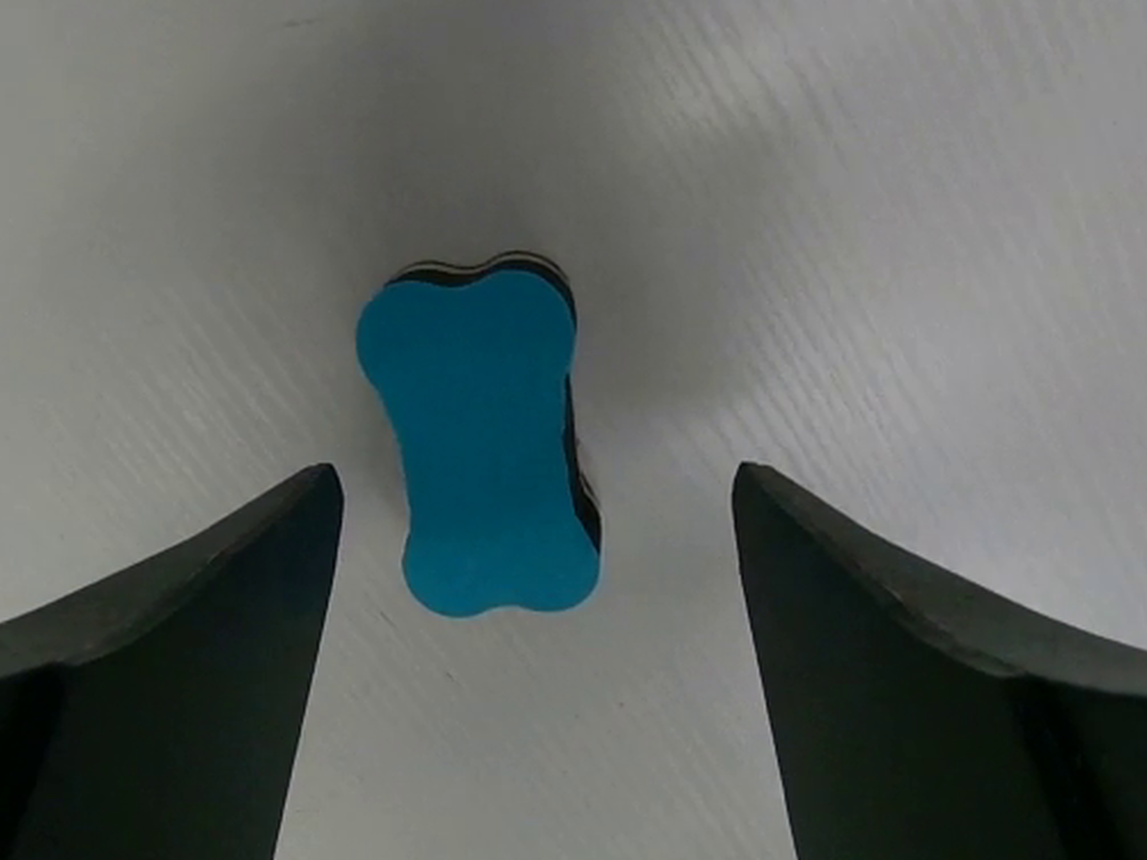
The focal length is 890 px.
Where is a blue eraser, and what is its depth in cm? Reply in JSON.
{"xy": [464, 350], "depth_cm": 16.5}
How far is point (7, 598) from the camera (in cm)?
21.2
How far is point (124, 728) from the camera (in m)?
0.078
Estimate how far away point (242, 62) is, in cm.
16.6
